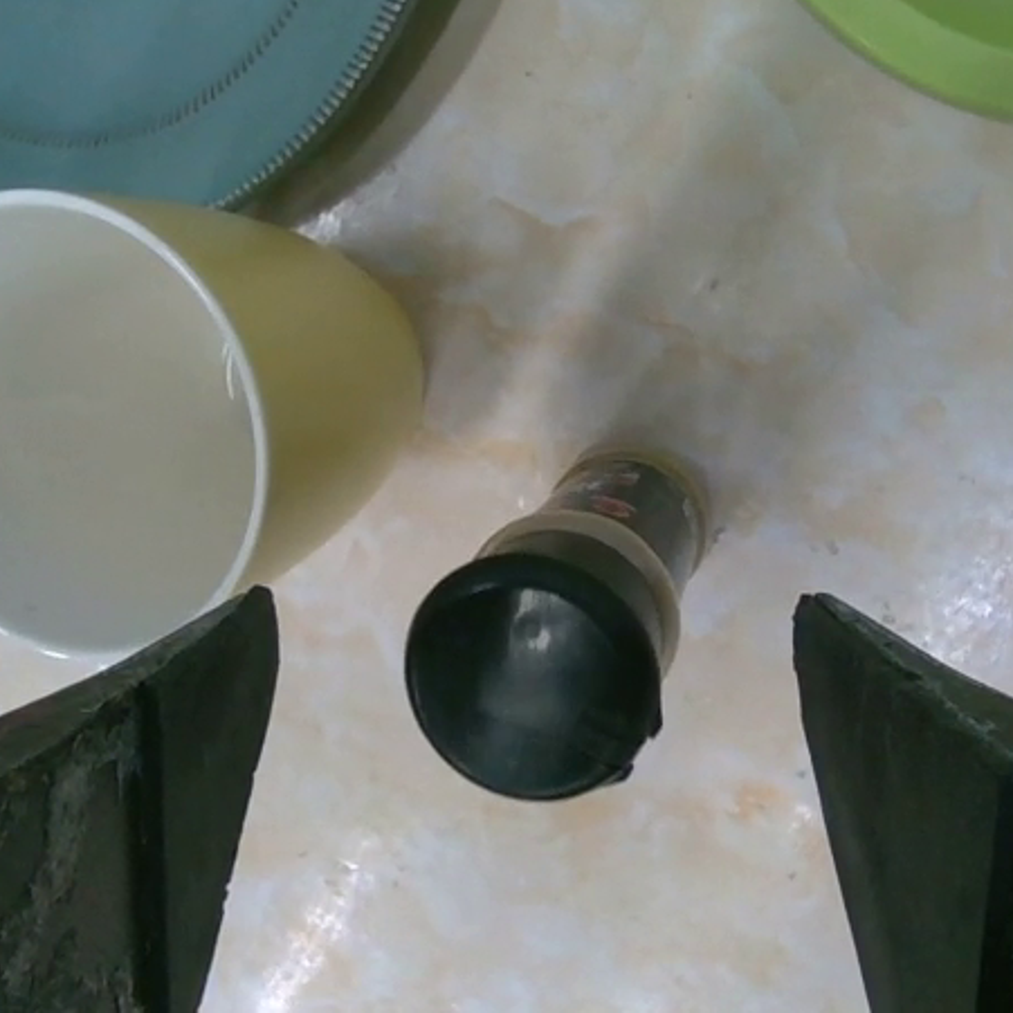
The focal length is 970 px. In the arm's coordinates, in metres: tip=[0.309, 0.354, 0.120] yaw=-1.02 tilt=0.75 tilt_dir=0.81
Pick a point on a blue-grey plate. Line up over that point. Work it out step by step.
Blue-grey plate: pixel (113, 64)
Spot straight below the gripper: (534, 614)
Offset right in the image ≈ -0.133 m
Offset up in the image ≈ 0.110 m
Image right, in the arm's axes = (cos(yaw), sin(yaw)) = (cos(-1.02), sin(-1.02)) = (0.523, -0.852)
Image up, in the arm's axes = (-sin(yaw), cos(yaw)) = (0.852, 0.523)
Move = offset right × image right + offset up × image up = -0.133 × (0.523, -0.852) + 0.110 × (0.852, 0.523) = (0.024, 0.171) m
New position = tip + move = (0.309, 0.354) + (0.024, 0.171) = (0.333, 0.525) m
Distance to move = √(0.024² + 0.171²) = 0.173 m
Already lined up (within 0.02 m)? 0.173 ≥ 0.02, so no
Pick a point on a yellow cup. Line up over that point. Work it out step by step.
Yellow cup: pixel (140, 373)
Spot straight below the gripper: (534, 614)
Offset right in the image ≈ -0.107 m
Offset up in the image ≈ 0.033 m
Image right, in the arm's axes = (cos(yaw), sin(yaw)) = (cos(-1.02), sin(-1.02)) = (0.523, -0.852)
Image up, in the arm's axes = (-sin(yaw), cos(yaw)) = (0.852, 0.523)
Move = offset right × image right + offset up × image up = -0.107 × (0.523, -0.852) + 0.033 × (0.852, 0.523) = (-0.028, 0.108) m
New position = tip + move = (0.309, 0.354) + (-0.028, 0.108) = (0.281, 0.462) m
Distance to move = √((-0.028)² + 0.108²) = 0.112 m
Already lined up (within 0.02 m)? 0.112 ≥ 0.02, so no
